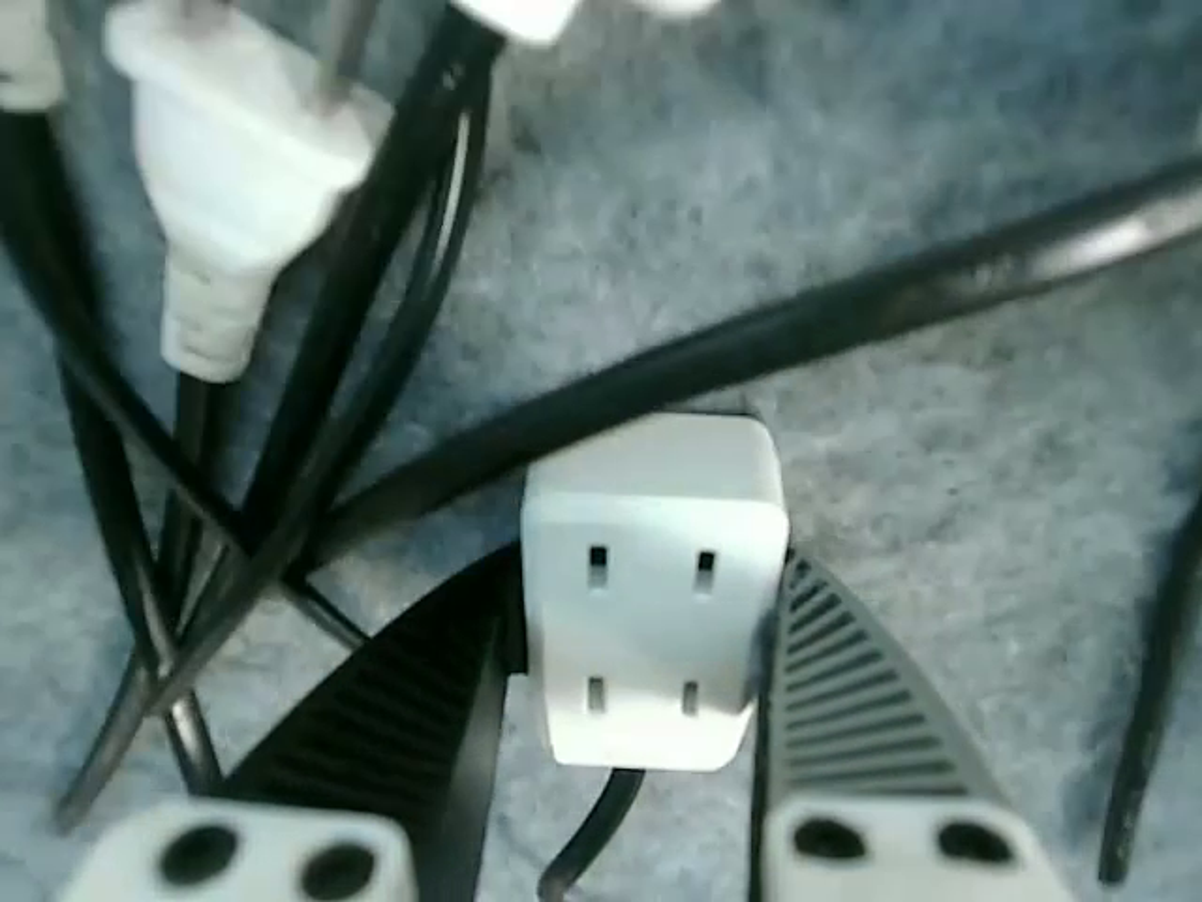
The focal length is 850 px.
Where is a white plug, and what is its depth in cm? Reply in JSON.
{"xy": [652, 521], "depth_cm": 11.2}
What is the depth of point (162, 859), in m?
0.073
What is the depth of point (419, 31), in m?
0.107
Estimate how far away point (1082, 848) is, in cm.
19.2
